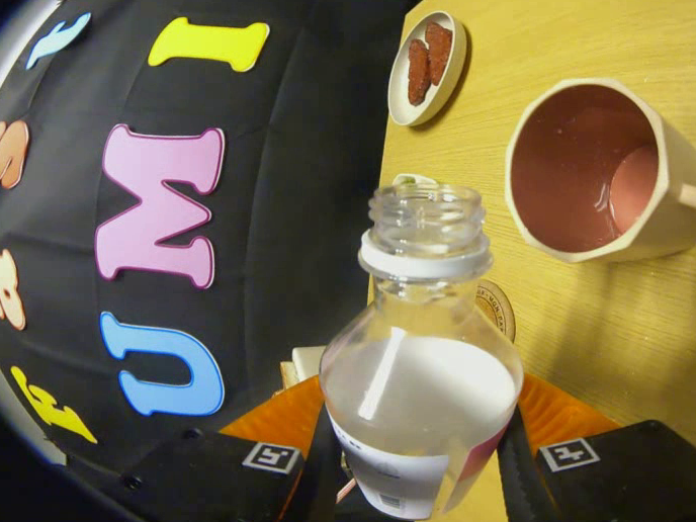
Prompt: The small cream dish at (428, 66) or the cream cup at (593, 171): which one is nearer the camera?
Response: The cream cup

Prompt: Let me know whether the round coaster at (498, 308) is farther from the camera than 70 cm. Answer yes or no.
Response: No

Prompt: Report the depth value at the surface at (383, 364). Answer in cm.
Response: 8.6 cm

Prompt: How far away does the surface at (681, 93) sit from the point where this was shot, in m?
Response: 0.097 m

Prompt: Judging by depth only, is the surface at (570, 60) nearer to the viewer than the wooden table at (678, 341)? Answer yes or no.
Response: No

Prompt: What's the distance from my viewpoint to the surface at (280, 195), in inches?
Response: 25.8 in

